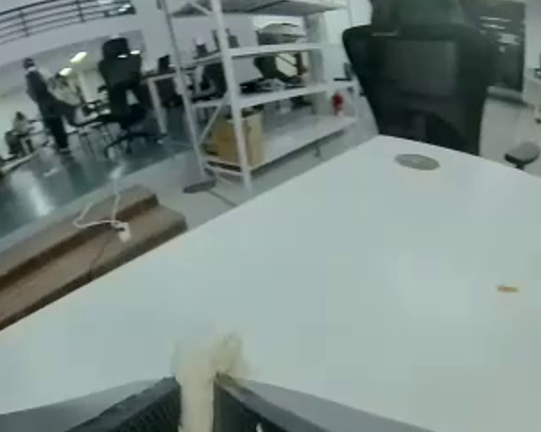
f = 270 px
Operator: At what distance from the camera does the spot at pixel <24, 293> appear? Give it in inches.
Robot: I'd say 42.0 inches.
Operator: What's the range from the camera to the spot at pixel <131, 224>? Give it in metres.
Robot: Somewhere near 1.614 metres.
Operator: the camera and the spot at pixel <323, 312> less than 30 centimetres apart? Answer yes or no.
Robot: yes
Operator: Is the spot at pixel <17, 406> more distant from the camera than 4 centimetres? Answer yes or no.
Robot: yes
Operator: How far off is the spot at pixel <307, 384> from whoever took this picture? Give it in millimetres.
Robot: 116 millimetres, roughly.
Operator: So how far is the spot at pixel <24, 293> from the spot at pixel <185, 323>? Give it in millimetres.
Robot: Around 1637 millimetres.
